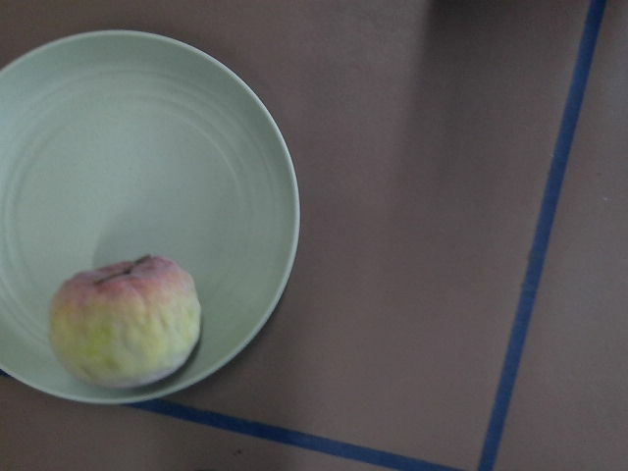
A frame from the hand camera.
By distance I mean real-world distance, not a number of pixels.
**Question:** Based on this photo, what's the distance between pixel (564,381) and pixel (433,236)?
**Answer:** That's roughly 12.8 cm.

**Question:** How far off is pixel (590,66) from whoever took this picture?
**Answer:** The camera is 30.0 cm from pixel (590,66).

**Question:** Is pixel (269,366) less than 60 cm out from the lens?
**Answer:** yes

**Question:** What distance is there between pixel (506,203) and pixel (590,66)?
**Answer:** They're about 10.7 cm apart.

